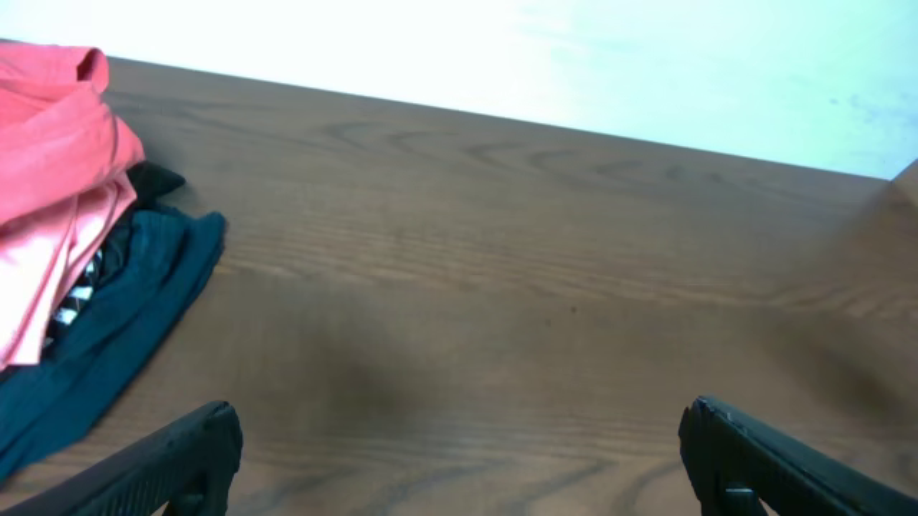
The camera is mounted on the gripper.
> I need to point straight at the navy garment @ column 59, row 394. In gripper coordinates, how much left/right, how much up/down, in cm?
28.0 cm left / 15.3 cm down
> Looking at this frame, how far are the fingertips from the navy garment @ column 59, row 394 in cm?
~36.3 cm
